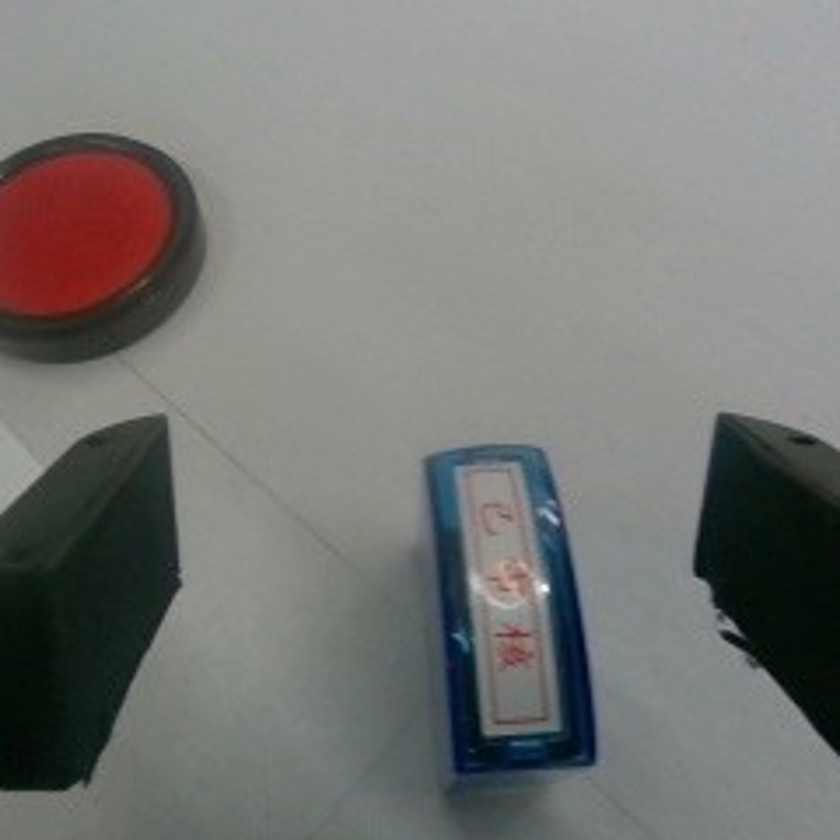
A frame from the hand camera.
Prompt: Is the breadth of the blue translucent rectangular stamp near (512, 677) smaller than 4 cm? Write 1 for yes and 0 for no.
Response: 1

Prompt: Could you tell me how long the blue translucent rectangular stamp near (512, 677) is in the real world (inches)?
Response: 1.8 in

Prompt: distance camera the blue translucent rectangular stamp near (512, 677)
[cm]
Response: 10.1 cm

